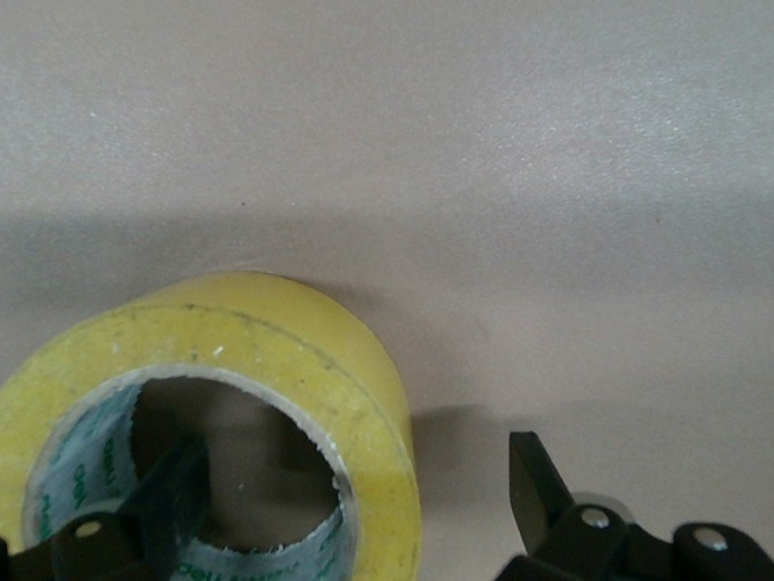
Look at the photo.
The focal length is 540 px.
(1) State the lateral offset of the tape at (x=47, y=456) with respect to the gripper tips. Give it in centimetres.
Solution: Left: 6.8 cm
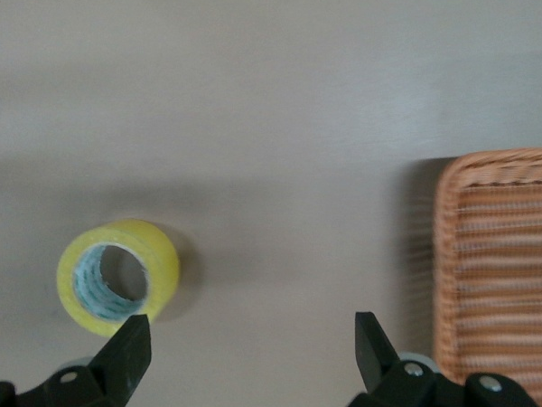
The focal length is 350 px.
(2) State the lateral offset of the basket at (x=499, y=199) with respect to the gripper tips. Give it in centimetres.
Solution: Right: 24.0 cm
